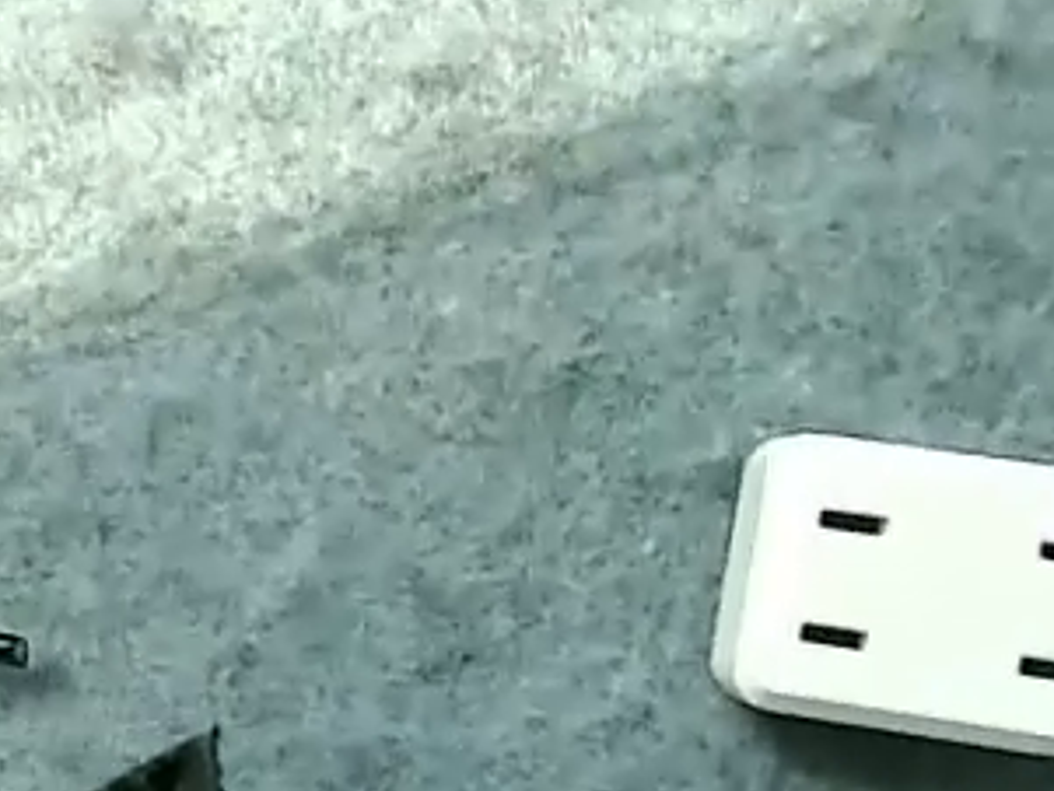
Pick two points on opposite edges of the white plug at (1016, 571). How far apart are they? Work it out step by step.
True size ≈ 3.0 cm
Opposite edges: (988, 747), (1034, 463)
Apparent size = √((1034 − 988)² + (747 − 463)²) = 288 px
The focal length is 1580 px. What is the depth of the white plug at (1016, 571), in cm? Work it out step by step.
Depth = focal length × true size / apparent size = 1580 × 3.0 / 288 = 16.5 cm
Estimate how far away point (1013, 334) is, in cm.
18.0
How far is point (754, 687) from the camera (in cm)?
16.9
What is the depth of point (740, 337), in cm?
18.4
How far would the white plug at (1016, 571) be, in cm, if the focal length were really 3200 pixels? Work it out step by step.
Depth = focal length × true size / apparent size = 3200 × 3.0 / 288 = 33.3 cm
